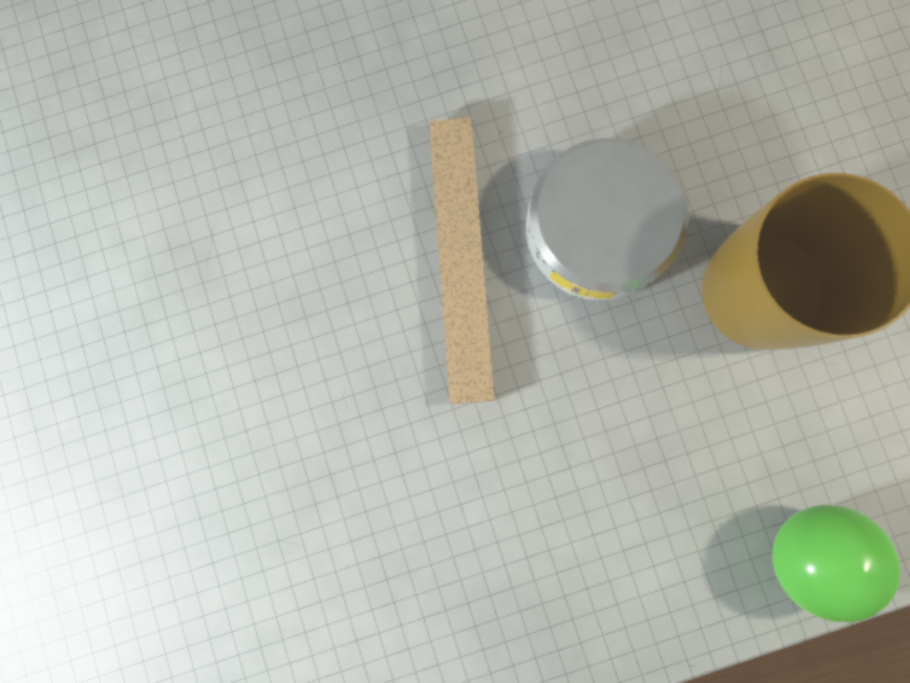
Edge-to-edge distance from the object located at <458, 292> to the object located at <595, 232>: 2.6 centimetres
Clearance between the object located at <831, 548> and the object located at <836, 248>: 8.1 centimetres
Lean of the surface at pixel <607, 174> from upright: 90 degrees
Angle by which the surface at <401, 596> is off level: 0 degrees
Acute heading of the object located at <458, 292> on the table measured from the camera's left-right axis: 86 degrees
